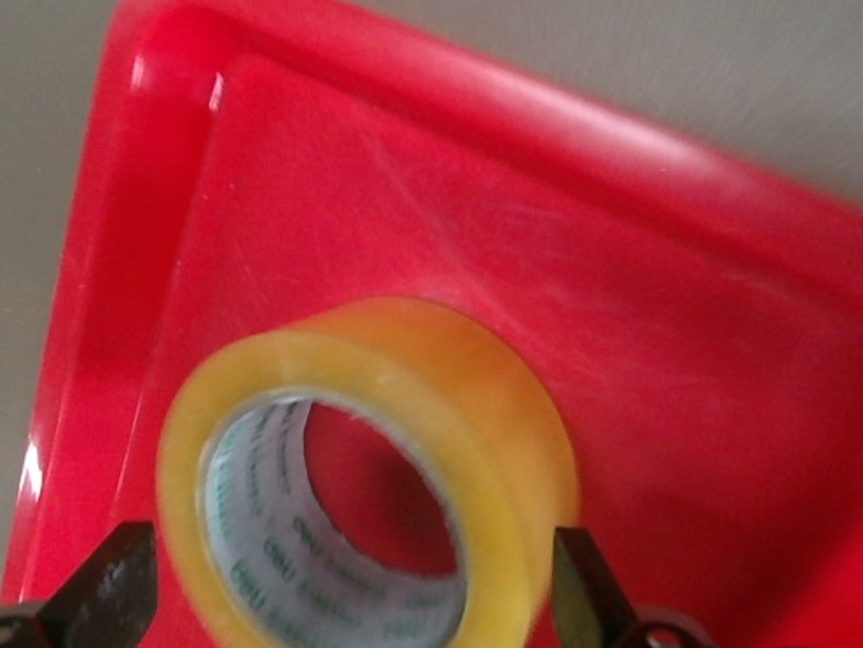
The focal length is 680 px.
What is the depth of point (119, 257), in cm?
22.9
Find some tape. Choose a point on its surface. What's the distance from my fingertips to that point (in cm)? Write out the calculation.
Where the fingertips would meet: at (361, 542), depth ≈ 16.4 cm
Tape: at (329, 629), depth ≈ 20.4 cm
Forward = object depth − fingertip depth = 20.4 − 16.4 = 4.0 cm
Right of the fingertips ≈ -1.3 cm
Down from the fingertips ≈ 4.1 cm
Straight-line distance = √(forward² + right² + down²) = √(4.0² + (-1.3)² + 4.1²) = 5.9 cm
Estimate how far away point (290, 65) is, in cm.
20.8
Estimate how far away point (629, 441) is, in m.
0.190
